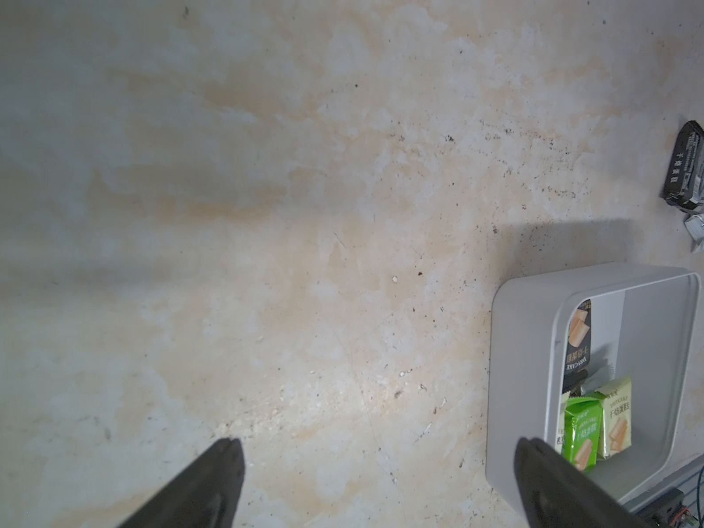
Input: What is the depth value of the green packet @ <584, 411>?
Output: ~25.1 cm.
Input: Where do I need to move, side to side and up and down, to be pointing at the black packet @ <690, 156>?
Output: Right 33.1 cm, then up 5.0 cm.
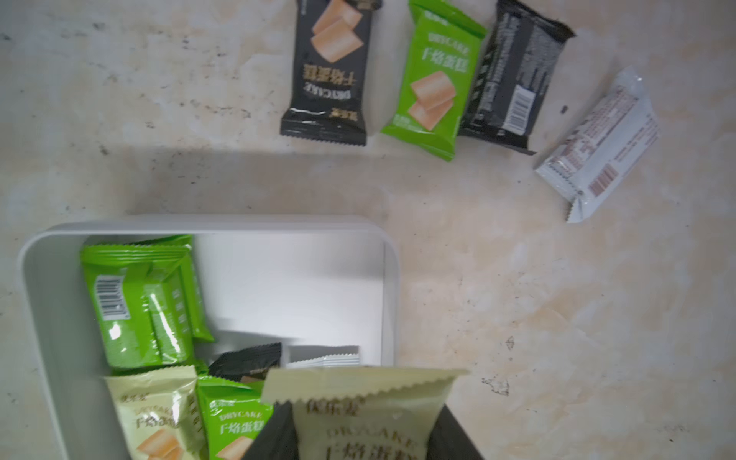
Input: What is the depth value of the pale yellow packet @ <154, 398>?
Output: ~16.0 cm.
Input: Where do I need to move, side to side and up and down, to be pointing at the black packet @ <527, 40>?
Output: Right 10.0 cm, then up 11.9 cm.
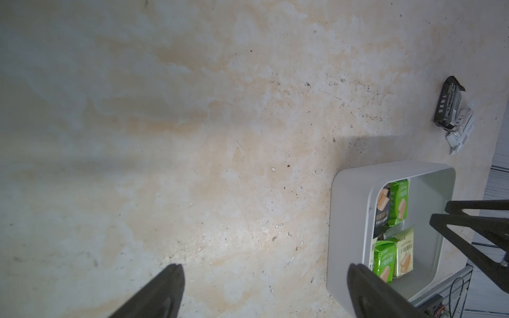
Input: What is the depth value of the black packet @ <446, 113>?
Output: ~30.0 cm.
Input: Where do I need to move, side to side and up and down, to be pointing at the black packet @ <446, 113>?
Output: Right 32.0 cm, then up 2.3 cm.
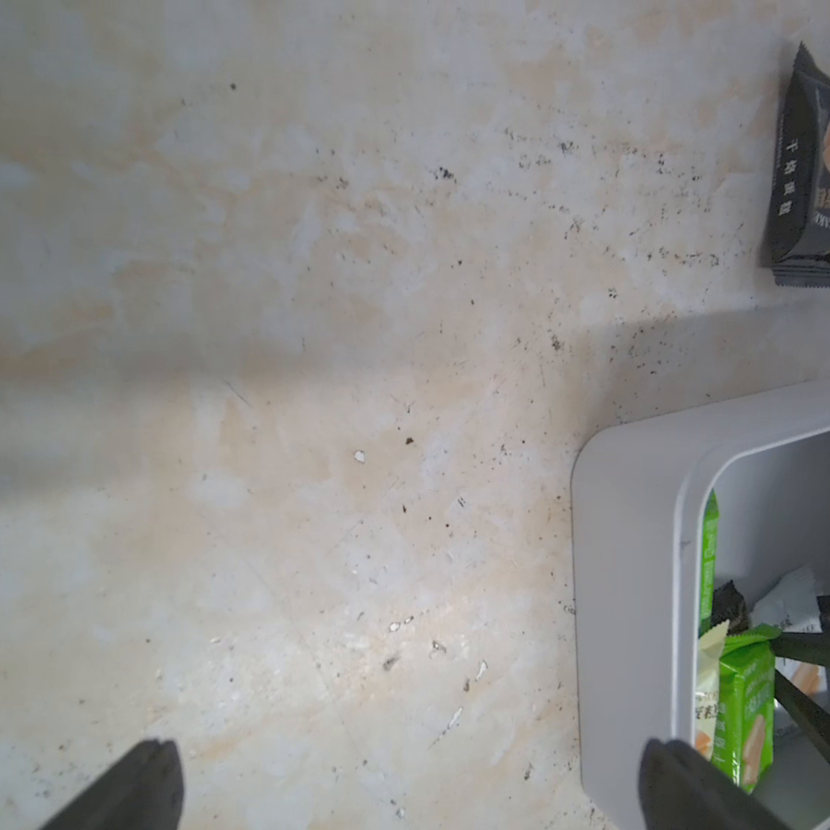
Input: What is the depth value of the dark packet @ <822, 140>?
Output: ~21.7 cm.
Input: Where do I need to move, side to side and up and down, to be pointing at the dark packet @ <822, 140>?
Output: Right 18.9 cm, then up 10.5 cm.
